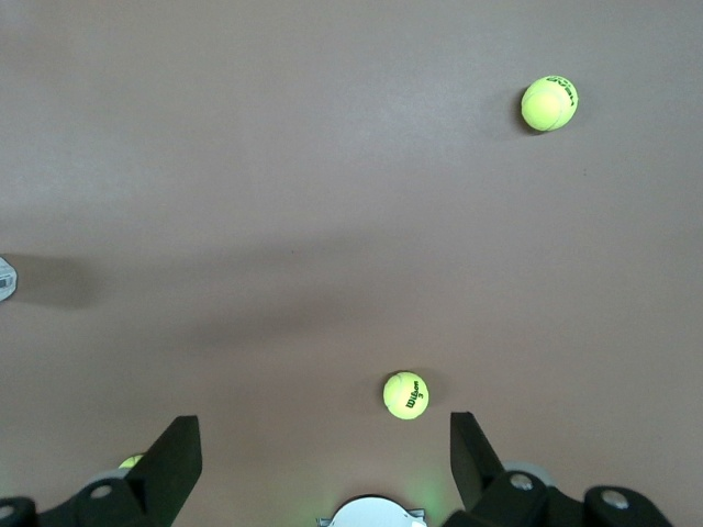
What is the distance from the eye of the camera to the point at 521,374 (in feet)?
2.19

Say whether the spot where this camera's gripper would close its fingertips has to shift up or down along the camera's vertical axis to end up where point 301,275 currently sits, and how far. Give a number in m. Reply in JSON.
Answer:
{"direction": "up", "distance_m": 0.045}

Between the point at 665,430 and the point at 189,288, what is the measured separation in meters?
0.79

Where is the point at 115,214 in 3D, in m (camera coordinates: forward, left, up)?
(0.627, 0.354, 0.075)

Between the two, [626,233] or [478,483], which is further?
[626,233]

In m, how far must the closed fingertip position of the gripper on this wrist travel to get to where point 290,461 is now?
0.62

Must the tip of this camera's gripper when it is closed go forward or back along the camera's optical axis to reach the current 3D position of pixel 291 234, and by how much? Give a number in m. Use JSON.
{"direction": "forward", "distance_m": 0.463}

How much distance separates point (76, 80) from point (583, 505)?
0.73m

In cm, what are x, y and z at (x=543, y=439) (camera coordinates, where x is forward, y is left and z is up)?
(69.2, -31.0, -28.7)

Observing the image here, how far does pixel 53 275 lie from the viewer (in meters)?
0.65

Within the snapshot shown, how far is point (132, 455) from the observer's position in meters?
0.72

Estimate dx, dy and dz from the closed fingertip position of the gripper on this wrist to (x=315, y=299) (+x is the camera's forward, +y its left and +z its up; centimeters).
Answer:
(48.5, 4.7, 0.8)

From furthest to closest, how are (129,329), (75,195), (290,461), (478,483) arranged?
(290,461) > (129,329) > (75,195) > (478,483)

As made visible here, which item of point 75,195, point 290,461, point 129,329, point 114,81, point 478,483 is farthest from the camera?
point 290,461

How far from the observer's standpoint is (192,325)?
66.4 cm

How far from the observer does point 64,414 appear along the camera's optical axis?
70.7 centimetres

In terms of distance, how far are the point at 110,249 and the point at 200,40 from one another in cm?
33.2

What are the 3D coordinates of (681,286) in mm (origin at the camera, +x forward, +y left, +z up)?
(627, -488, -31)

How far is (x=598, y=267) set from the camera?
625 mm

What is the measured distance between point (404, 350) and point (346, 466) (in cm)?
23.1

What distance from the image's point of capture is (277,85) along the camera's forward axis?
58.0 centimetres

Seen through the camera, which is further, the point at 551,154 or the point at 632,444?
the point at 632,444

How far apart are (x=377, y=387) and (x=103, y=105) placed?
0.58 m

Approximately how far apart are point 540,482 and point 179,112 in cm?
62.8

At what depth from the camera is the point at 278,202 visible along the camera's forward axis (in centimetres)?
61.7

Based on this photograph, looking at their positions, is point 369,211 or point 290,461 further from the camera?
point 290,461

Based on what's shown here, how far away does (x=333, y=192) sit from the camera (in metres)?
0.61
